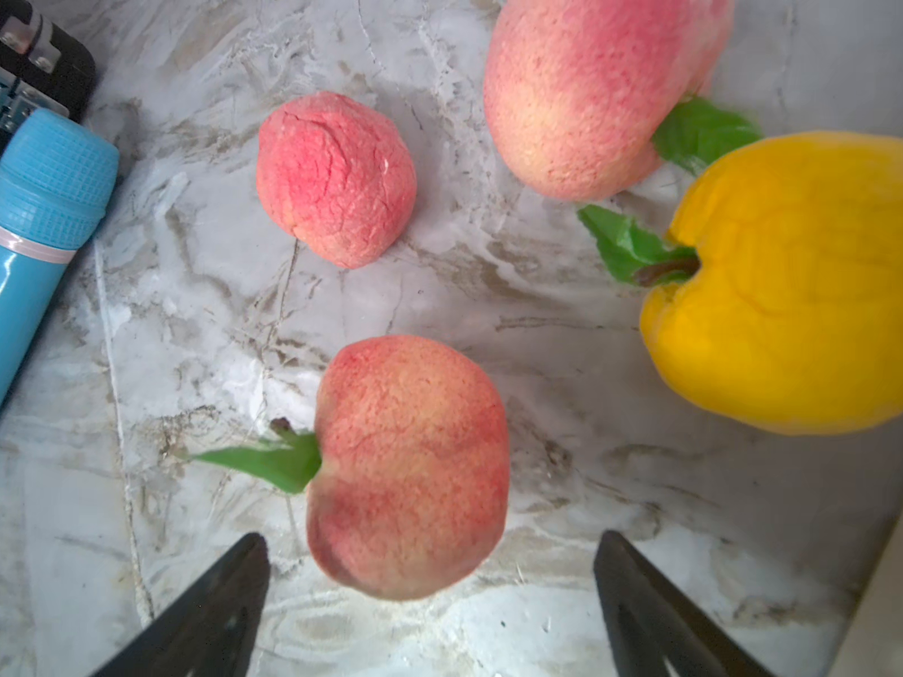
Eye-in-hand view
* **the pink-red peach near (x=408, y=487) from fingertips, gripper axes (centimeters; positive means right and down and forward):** [-0.6, -1.6, +0.5]
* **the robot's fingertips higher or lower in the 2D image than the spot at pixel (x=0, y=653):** higher
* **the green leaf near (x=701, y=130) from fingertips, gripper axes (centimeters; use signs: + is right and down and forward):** [+7.6, -8.8, +6.0]
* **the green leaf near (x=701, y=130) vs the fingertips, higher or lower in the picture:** higher
